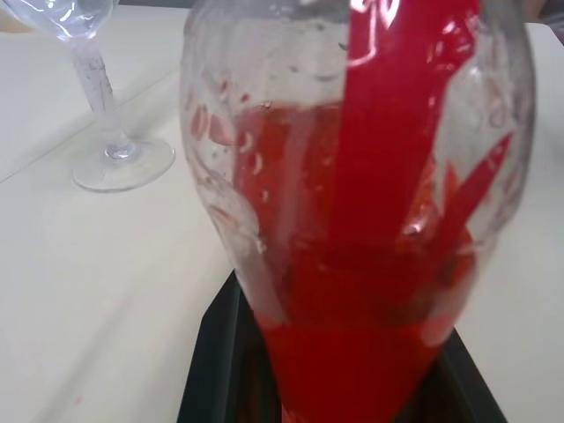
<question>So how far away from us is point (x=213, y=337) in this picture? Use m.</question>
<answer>The depth is 0.06 metres.</answer>
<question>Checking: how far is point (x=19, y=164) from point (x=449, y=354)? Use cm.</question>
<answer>~33 centimetres</answer>
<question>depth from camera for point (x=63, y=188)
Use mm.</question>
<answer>Somewhere near 251 millimetres.</answer>
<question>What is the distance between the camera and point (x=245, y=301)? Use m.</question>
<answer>Maybe 0.07 metres.</answer>
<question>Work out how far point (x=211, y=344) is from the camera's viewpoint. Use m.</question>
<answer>0.06 metres, roughly.</answer>
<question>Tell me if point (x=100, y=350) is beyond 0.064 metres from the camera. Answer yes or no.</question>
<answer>yes</answer>
